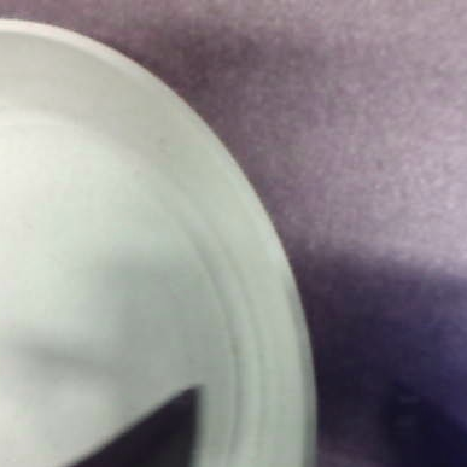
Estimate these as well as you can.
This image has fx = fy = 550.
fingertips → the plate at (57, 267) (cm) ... 8
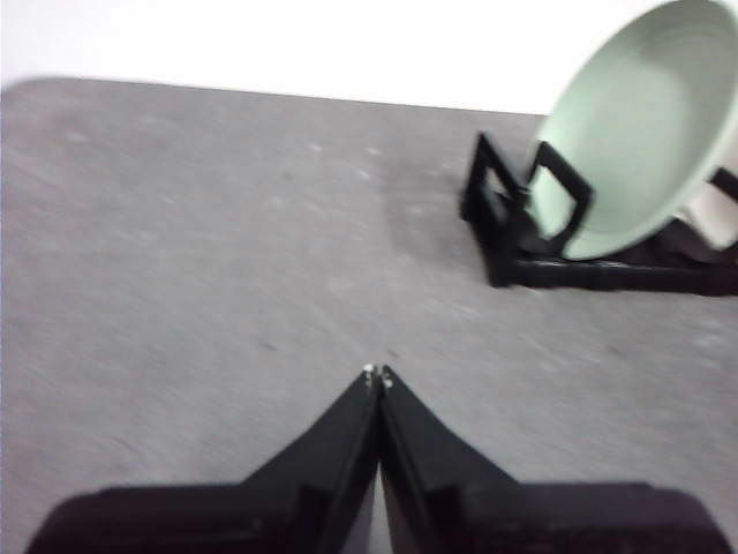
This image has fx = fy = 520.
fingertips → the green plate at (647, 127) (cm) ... 36
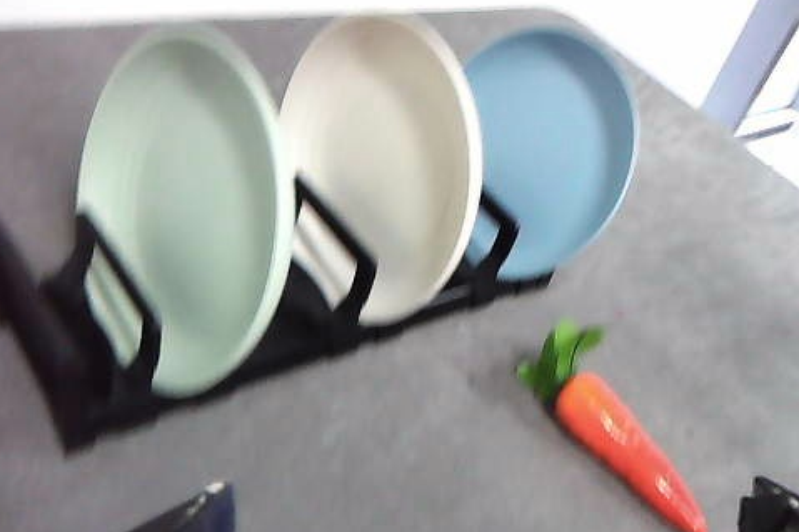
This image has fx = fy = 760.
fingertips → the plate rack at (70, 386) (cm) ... 35
